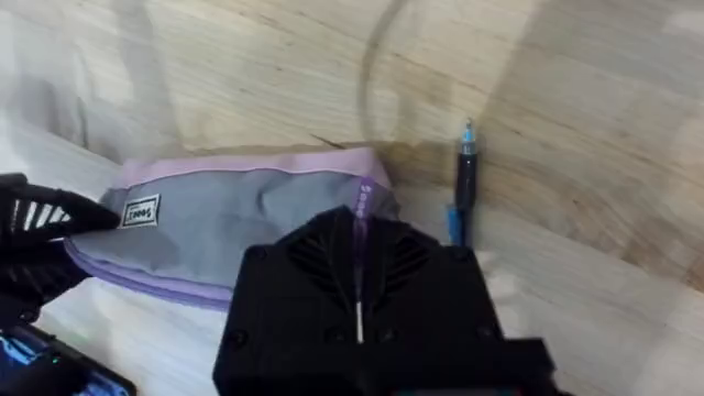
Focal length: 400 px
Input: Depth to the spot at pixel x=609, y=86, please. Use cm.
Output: 19.9 centimeters
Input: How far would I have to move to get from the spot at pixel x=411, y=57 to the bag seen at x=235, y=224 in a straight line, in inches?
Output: 5.3 inches
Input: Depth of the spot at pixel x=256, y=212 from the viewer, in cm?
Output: 22.4 centimeters
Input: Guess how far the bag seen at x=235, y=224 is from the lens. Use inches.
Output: 8.8 inches
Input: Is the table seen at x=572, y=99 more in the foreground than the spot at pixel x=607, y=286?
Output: yes
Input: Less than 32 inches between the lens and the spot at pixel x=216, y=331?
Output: yes
